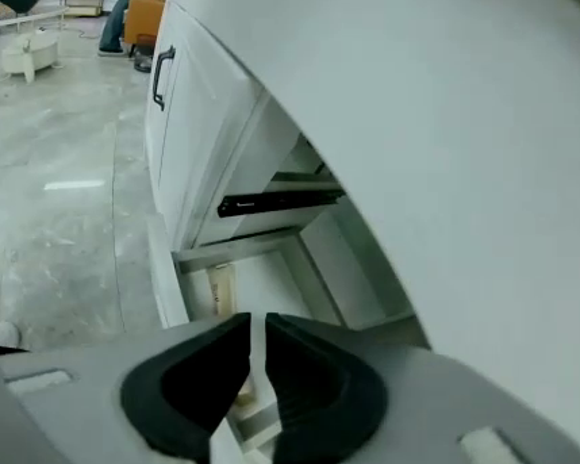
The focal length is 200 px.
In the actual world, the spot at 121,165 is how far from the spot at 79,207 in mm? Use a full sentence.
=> The spot at 121,165 and the spot at 79,207 are 257 millimeters apart.
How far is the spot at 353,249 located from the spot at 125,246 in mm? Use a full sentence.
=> Going straight from the spot at 353,249 to the spot at 125,246 covers 714 millimeters.
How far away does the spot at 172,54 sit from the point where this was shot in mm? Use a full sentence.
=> Measured from the camera, the spot at 172,54 is 224 millimeters away.
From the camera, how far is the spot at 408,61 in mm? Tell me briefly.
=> The scene depth at the spot at 408,61 is 44 millimeters.
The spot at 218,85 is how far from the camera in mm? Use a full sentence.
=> Along the camera's viewing axis, the spot at 218,85 is 126 millimeters out.
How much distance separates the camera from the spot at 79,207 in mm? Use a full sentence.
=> Looking through the camera, the spot at 79,207 is about 481 millimeters away.
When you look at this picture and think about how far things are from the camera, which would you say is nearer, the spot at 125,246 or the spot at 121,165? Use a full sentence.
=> Depth-wise, of the spot at 125,246 and the spot at 121,165, the nearer is the spot at 125,246.
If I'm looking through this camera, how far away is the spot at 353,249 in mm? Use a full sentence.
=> The estimated depth of the spot at 353,249 from the camera is 595 millimeters.
